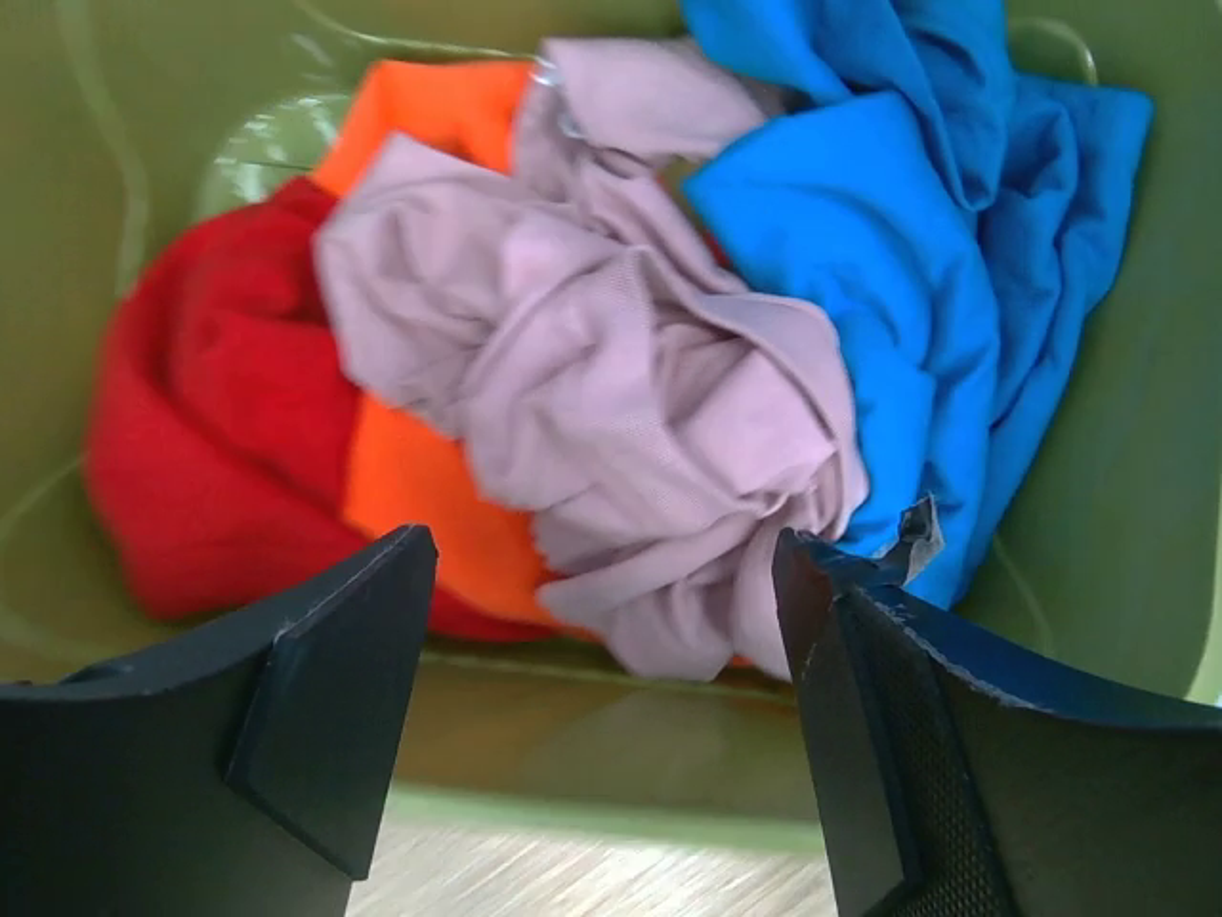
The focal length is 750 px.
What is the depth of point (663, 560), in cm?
25.8
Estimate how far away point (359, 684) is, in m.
0.107
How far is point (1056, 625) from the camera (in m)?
0.247
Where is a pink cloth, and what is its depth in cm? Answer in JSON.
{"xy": [642, 402], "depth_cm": 21.8}
